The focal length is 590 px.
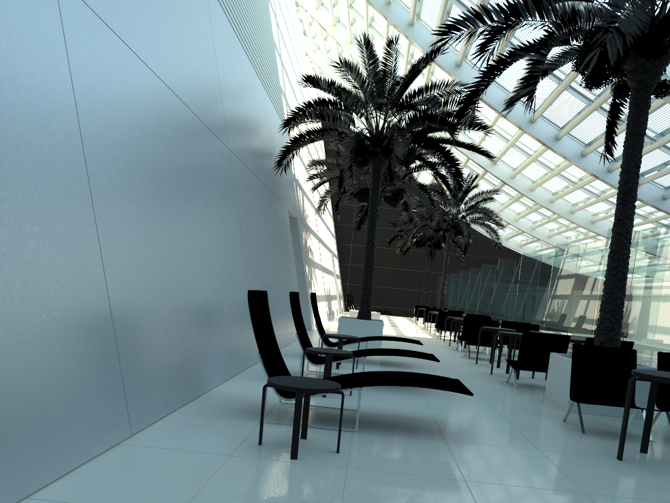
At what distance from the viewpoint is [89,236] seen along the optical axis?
4.25 m

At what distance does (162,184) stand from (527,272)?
11734 millimetres

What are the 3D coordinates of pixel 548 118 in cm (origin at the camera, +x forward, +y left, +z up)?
(1954, -665, 404)

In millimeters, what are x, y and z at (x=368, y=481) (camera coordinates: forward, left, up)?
(3670, -215, -1481)

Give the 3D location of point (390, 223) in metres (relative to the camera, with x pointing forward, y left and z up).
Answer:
(35.54, -3.24, 1.58)

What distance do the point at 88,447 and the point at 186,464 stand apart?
0.61 m

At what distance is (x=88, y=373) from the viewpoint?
3.82 m

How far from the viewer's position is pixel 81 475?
333 centimetres

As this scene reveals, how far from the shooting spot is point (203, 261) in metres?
7.04

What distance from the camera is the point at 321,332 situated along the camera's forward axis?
1058 cm

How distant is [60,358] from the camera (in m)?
3.52

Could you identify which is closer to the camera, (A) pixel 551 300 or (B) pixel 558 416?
(B) pixel 558 416

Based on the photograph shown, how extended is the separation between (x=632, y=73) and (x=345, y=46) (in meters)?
19.7

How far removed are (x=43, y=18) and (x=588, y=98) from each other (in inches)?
596

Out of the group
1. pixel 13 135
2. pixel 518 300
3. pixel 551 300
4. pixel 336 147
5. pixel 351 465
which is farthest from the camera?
pixel 336 147

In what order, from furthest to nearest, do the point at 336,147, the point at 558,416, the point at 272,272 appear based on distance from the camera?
the point at 336,147 > the point at 272,272 > the point at 558,416

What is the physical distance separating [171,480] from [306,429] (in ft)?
4.80

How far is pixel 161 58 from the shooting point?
6.77m

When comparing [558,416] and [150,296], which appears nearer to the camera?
[150,296]

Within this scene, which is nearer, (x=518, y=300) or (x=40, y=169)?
(x=40, y=169)

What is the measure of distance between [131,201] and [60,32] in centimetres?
129

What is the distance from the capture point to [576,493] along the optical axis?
3.80 meters

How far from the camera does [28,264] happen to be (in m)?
3.42
